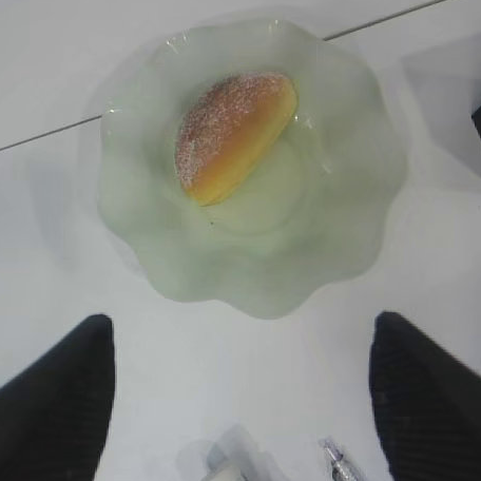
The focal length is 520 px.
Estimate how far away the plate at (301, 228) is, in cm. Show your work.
Physical size ≈ 21.2 cm
Opposite edges: (103, 134), (395, 195)
Size in pixels = √((395 − 103)² + (195 − 134)²) = 298 px
Depth = focal length × physical size / size in pixels = 520 × 21.2 / 298 = 37.0 cm
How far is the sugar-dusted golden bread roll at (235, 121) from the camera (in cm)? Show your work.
Physical size ≈ 11.0 cm
Opposite edges: (182, 185), (277, 72)
Size in pixels = √((277 − 182)² + (185 − 72)²) = 148 px
Depth = focal length × physical size / size in pixels = 520 × 11.0 / 148 = 38.6 cm
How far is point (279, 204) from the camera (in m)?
0.411
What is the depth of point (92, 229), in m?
0.419
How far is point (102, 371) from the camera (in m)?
0.109
